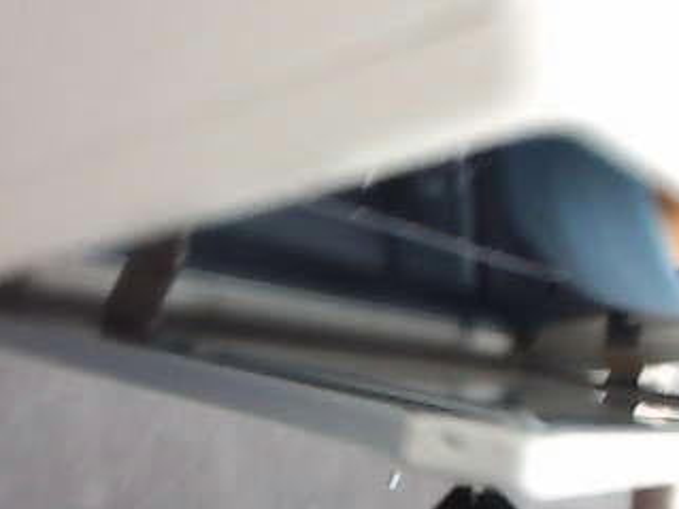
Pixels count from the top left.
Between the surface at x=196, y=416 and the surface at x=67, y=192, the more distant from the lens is the surface at x=196, y=416.
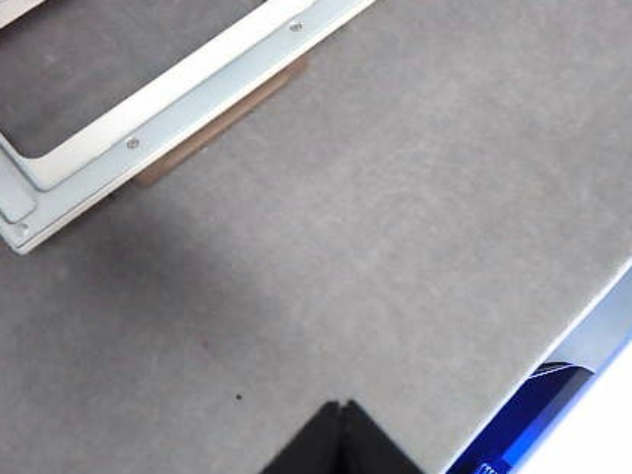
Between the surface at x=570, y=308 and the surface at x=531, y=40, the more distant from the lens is the surface at x=531, y=40.
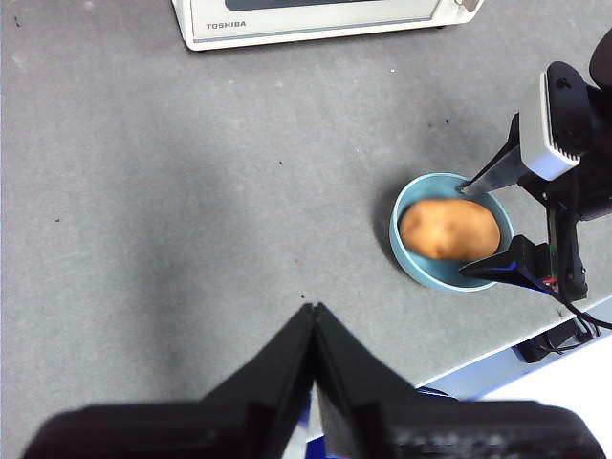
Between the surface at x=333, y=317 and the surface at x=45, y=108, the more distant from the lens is the surface at x=45, y=108.
